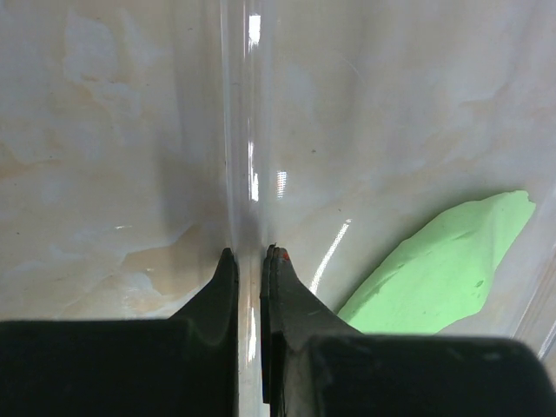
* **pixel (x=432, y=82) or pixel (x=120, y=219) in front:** pixel (x=120, y=219)
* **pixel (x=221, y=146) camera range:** 5.0 in
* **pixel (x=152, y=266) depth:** 5.4 in
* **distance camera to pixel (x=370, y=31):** 5.2 in
